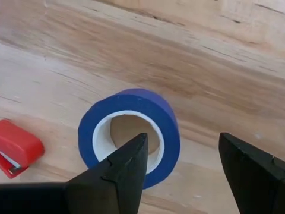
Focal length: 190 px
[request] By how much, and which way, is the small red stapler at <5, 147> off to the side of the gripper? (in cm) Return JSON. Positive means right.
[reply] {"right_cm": -12.3}
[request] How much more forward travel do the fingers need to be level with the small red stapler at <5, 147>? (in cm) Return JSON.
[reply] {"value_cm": 1.6}
